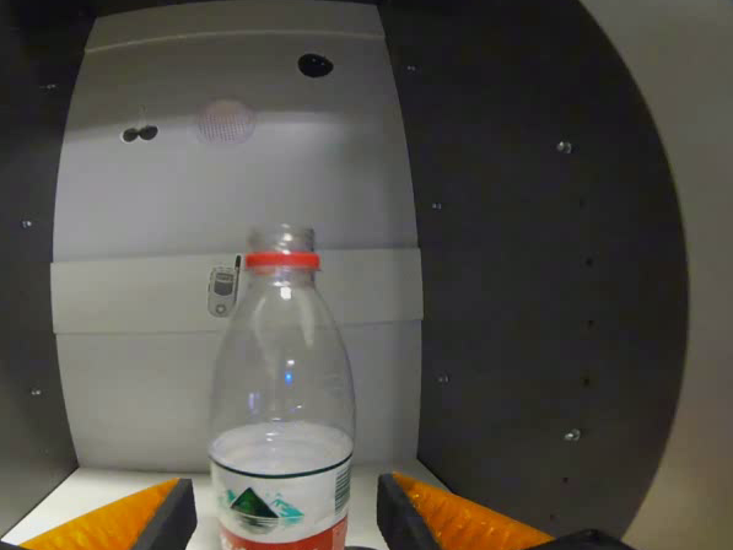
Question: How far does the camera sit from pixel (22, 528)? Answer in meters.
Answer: Pixel (22, 528) sits about 0.142 m away.

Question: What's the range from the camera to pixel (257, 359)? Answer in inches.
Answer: About 5.5 in from the camera.

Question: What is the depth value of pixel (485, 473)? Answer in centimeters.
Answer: Estimated at 24.3 cm.

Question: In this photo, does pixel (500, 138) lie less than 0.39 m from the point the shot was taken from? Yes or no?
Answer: yes

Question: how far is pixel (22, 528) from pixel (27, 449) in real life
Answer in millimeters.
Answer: Close to 79 mm.

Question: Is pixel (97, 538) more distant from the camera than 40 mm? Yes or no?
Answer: yes

